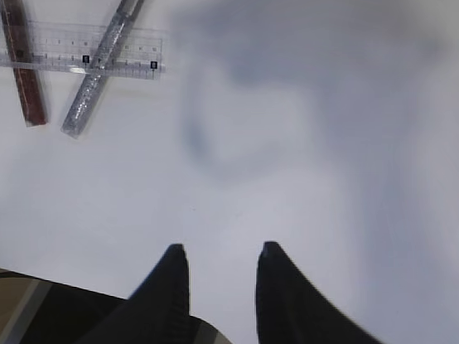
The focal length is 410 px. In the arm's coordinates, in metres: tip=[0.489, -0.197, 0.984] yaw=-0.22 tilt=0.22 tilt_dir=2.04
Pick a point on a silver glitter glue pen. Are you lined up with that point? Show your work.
Silver glitter glue pen: at (115, 36)
Where the gripper would land: (252, 140)
Offset right in the image ≈ -0.099 m
Offset up in the image ≈ 0.073 m
Image right, in the arm's axes = (cos(yaw), sin(yaw)) = (cos(-0.22), sin(-0.22)) = (0.976, -0.218)
Image up, in the arm's axes = (-sin(yaw), cos(yaw)) = (0.218, 0.976)
Move = offset right · image right + offset up · image up = -0.099 · (0.976, -0.218) + 0.073 · (0.218, 0.976) = (-0.081, 0.093) m
Goal = tip + move = (0.489, -0.197) + (-0.081, 0.093) = (0.408, -0.104) m
Distance to move = √((-0.081)² + 0.093²) = 0.123 m
Lined up (within 0.02 m)? 0.123 ≥ 0.02, so no
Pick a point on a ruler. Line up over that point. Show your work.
Ruler: at (65, 48)
Where the gripper would land: (252, 140)
Offset right in the image ≈ -0.140 m
Offset up in the image ≈ 0.065 m
Image right, in the arm's axes = (cos(yaw), sin(yaw)) = (cos(-0.22), sin(-0.22)) = (0.976, -0.218)
Image up, in the arm's axes = (-sin(yaw), cos(yaw)) = (0.218, 0.976)
Move = offset right · image right + offset up · image up = -0.140 · (0.976, -0.218) + 0.065 · (0.218, 0.976) = (-0.122, 0.094) m
Goal = tip + move = (0.489, -0.197) + (-0.122, 0.094) = (0.367, -0.103) m
Distance to move = √((-0.122)² + 0.094²) = 0.154 m
Lined up to begin with (within 0.02 m)? 0.154 ≥ 0.02, so no
